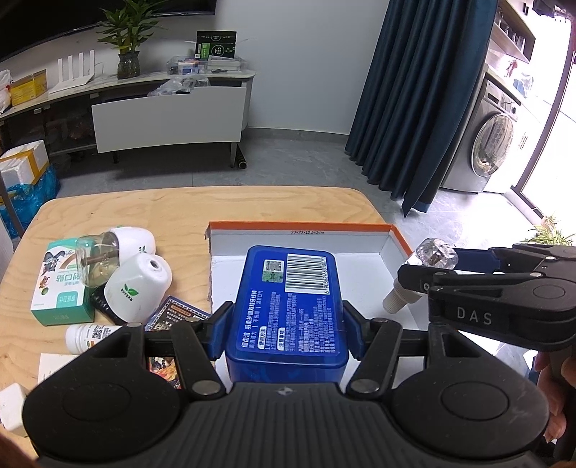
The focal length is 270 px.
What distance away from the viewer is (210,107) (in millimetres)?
878

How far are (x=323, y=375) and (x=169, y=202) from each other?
0.338 metres

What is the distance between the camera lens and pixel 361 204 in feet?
1.450

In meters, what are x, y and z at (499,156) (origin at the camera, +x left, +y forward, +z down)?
(-1.565, 1.435, -0.652)

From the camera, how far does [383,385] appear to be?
0.197ft

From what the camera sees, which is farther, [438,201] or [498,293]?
[438,201]

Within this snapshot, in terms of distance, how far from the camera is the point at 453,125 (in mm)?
825

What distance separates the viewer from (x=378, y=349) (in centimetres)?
7.9

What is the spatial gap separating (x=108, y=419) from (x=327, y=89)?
1652 mm

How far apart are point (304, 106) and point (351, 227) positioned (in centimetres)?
136.9

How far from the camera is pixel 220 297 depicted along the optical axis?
0.262 metres

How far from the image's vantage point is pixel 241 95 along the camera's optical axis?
884mm

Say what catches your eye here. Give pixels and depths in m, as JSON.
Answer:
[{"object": "blue plastic box", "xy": [288, 305], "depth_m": 0.133}, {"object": "small white bottle", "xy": [90, 336], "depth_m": 0.169}, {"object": "orange-rimmed white tray", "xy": [302, 227], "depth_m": 0.298}, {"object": "wooden table", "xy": [144, 213], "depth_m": 0.338}, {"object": "green-white carton", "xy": [59, 287], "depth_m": 0.192}]

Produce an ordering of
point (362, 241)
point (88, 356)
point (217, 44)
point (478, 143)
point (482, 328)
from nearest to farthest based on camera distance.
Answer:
1. point (88, 356)
2. point (482, 328)
3. point (362, 241)
4. point (217, 44)
5. point (478, 143)

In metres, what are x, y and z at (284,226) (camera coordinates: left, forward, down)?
(0.003, 0.293, -0.021)

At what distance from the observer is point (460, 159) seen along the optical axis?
136.6 centimetres

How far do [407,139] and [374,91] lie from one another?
1.180 ft

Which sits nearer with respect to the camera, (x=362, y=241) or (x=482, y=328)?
(x=482, y=328)
